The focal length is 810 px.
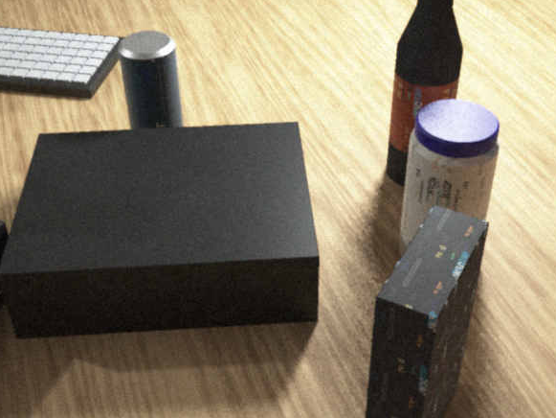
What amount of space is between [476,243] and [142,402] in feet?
0.90

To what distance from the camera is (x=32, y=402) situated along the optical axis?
23.59 inches

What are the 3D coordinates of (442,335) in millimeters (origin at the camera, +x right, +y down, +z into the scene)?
(95, 73, 466)

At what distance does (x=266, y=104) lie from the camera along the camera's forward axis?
91.7 cm

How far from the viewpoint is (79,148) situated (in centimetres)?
72.8

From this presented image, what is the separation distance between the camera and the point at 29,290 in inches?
24.15

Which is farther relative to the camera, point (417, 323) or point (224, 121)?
point (224, 121)

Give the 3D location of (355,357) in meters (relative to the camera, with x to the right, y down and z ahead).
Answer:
(0.060, 0.115, 0.628)

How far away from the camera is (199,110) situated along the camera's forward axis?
90.8 centimetres

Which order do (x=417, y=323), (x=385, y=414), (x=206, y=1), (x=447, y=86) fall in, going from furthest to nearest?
(x=206, y=1), (x=447, y=86), (x=385, y=414), (x=417, y=323)

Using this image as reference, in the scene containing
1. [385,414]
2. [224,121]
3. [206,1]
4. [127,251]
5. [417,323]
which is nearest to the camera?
[417,323]

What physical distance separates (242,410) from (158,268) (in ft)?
0.40

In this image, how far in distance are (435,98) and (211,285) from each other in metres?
0.27

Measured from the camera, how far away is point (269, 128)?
74.8 cm

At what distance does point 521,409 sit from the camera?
1.925ft

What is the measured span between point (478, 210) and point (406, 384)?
0.22 m

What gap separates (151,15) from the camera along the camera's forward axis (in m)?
1.10

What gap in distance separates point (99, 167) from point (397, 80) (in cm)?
27.9

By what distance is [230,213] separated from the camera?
2.143 feet

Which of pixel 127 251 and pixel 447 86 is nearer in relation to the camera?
pixel 127 251

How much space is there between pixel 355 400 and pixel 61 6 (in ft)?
2.50

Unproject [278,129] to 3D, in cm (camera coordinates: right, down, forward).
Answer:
(0.1, -7.3, 74.6)
